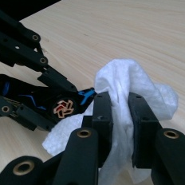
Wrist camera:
Q: For the log: distance between the crumpled white wipe at column 133, row 83 and the black toy car at column 39, row 102? (Unit: mm) Roughly is fine. Say it as you would aloud.
A: eighty-two millimetres
Q: How much distance separates the camera from the crumpled white wipe at column 133, row 83? (Unit: mm) Roughly is fine. Say it as you would aloud.
A: one hundred thirteen millimetres
Q: How far into the scene is the point at column 168, row 42, counting from the camera? (Unit: mm) Roughly is fine. Say it as you would aloud.
A: two hundred seventy-six millimetres
Q: How far is the black toy car at column 39, row 102 from me, looking through this camera? (Unit: mm) Roughly is fine. Say it as you would aloud.
A: one hundred fifty millimetres
Q: Looking at this photo, what's the depth of the point at column 56, row 88? (Unit: mm) Roughly is fine. Say it as you would aloud.
A: one hundred sixty millimetres
Q: Verify: the point at column 13, row 175 has smaller depth from the camera than the point at column 135, row 126. Write 1 for yes and 0 for no.
A: 1
Q: From where this photo was taken, how far away is the point at column 158, row 172? (Unit: mm) Roughly is fine. Say it as you would aloud.
A: sixty-six millimetres
Q: between the point at column 74, row 97 and the point at column 42, row 158 which is further from camera
A: the point at column 42, row 158
